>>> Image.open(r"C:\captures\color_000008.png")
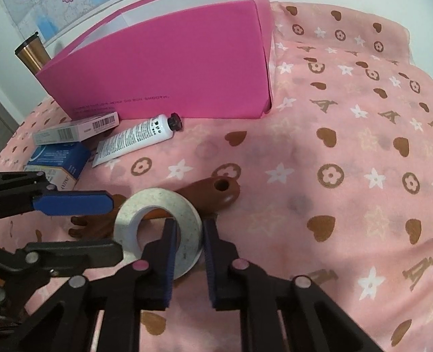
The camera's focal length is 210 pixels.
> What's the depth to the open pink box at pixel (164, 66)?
about 0.15 m
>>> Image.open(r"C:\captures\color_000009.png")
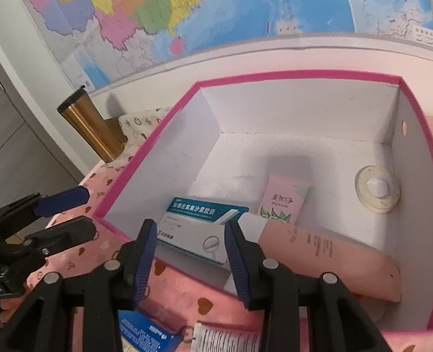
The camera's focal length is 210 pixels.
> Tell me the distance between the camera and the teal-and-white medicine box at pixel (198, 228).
about 0.23 m
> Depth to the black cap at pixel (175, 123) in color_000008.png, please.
about 0.18 m
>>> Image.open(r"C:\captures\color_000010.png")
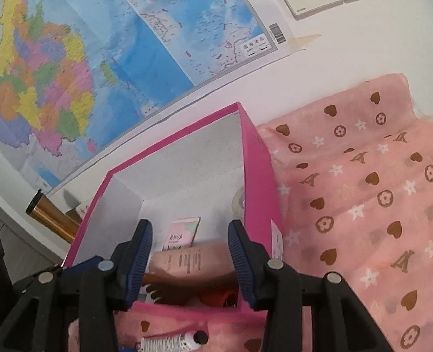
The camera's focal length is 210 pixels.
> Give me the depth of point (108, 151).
about 0.40 m
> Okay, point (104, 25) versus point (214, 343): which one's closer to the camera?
point (214, 343)
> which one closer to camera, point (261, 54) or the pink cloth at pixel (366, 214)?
the pink cloth at pixel (366, 214)
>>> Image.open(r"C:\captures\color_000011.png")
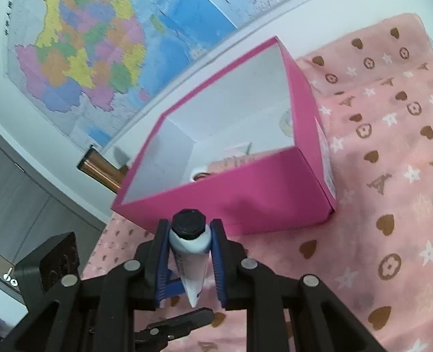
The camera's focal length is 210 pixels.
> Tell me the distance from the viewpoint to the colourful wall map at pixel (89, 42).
about 0.34 m
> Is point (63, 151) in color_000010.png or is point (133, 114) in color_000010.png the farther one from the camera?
point (63, 151) in color_000010.png
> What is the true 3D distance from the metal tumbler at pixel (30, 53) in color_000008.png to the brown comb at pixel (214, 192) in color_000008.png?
about 0.60 m
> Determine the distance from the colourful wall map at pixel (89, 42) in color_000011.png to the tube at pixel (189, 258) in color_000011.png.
about 0.51 m
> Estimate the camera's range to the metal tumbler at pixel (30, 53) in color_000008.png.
about 0.30 m
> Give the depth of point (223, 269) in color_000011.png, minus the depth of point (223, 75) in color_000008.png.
-0.07 m
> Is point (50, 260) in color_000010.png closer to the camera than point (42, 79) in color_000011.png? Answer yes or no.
no
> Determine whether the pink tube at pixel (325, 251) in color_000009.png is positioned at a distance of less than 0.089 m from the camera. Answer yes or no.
no
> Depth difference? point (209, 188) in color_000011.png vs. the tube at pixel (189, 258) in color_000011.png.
about 0.06 m
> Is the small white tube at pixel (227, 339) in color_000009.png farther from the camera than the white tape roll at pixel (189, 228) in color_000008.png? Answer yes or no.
yes
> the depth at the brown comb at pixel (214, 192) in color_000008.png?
about 0.13 m
